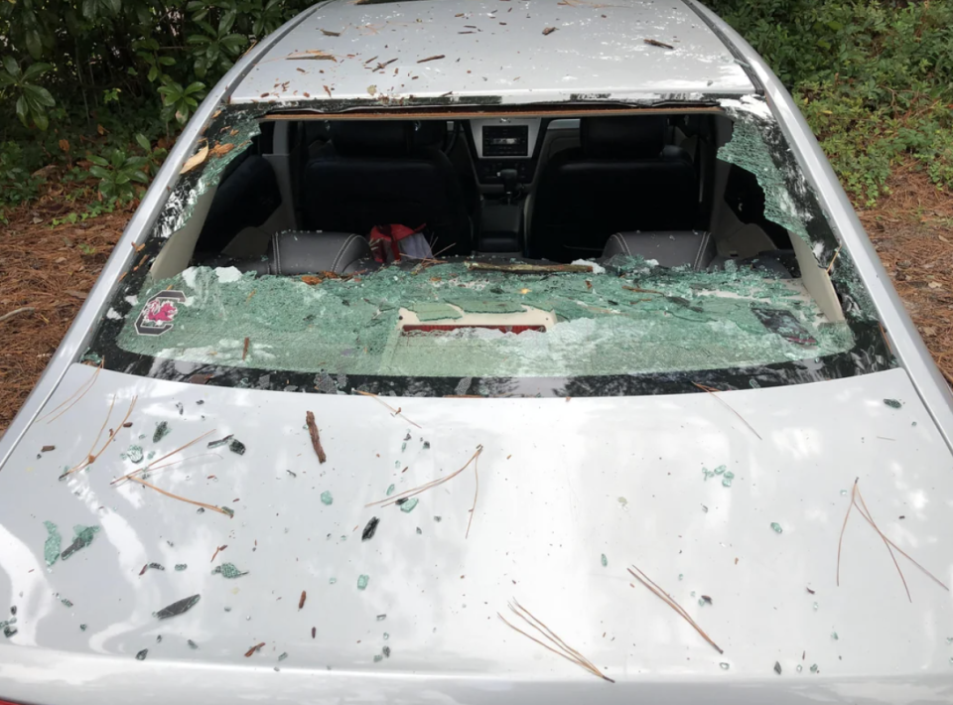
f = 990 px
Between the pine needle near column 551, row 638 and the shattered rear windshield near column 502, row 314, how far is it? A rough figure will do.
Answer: 2 ft
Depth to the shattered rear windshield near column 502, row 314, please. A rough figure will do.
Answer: 5 ft
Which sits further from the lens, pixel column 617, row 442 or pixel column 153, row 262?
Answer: Pixel column 153, row 262
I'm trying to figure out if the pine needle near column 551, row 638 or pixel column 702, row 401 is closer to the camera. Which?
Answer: The pine needle near column 551, row 638
